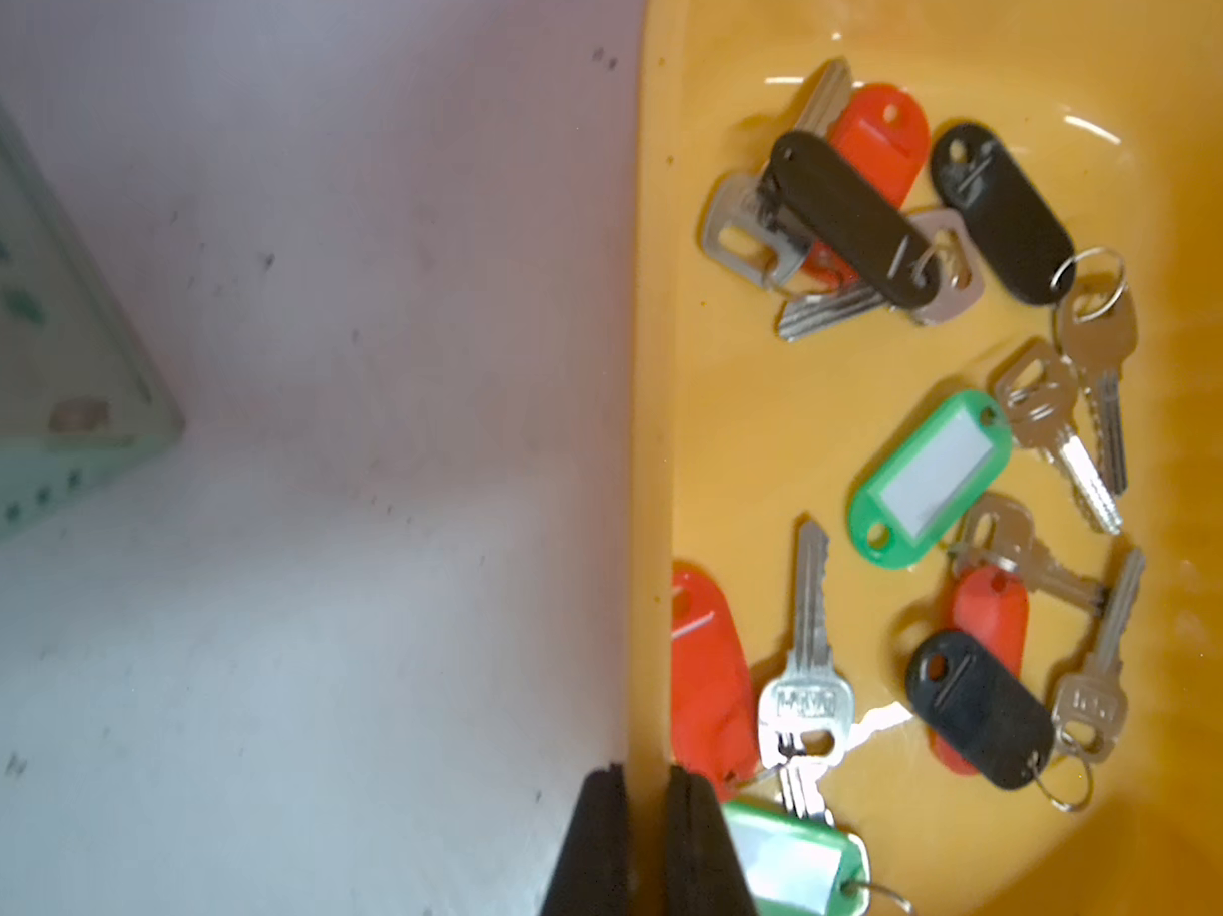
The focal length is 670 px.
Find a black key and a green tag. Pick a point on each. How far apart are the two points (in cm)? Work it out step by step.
Black key: pixel (1019, 236), depth ≈ 16.7 cm
Green tag: pixel (911, 504), depth ≈ 16.6 cm
Offset in the image plane ≈ 6.8 cm
Depth offset = 16.7 - 16.6 = 0.1 cm
Straight-line distance = sqrt(offset in the image plane^2 + depth offset^2) = sqrt(6.8^2 + 0.1^2) = 6.8 cm
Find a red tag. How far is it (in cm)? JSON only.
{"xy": [711, 691], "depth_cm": 15.9}
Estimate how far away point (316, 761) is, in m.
0.154
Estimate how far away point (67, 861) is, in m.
0.147
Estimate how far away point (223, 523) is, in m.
0.150
